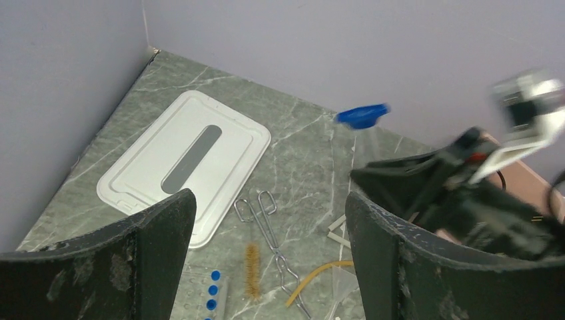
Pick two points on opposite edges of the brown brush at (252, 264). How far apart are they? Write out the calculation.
Actual size ≈ 9.1 cm
Edges: (252, 242), (252, 299)
Size in the image = 299 - 242 = 57 px
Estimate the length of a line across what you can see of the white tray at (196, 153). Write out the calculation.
Actual size ≈ 21.5 cm
Edges: (140, 136), (236, 196)
Size in the image = √((236 - 140)² + (196 - 136)²) = 113 px
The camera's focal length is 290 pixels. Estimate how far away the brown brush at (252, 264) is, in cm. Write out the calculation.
Depth = focal length × actual size / size in the image = 290 × 9.1 / 57 = 46.3 cm
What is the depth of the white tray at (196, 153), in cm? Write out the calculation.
Depth = focal length × actual size / size in the image = 290 × 21.5 / 113 = 55.2 cm
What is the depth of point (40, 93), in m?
0.410
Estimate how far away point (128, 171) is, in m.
0.510
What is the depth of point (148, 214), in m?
0.105
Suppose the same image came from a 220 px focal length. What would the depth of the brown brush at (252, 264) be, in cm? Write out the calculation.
Depth = focal length × actual size / size in the image = 220 × 9.1 / 57 = 35.1 cm
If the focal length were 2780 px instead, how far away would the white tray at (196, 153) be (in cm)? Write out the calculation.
Depth = focal length × actual size / size in the image = 2780 × 21.5 / 113 = 528.9 cm
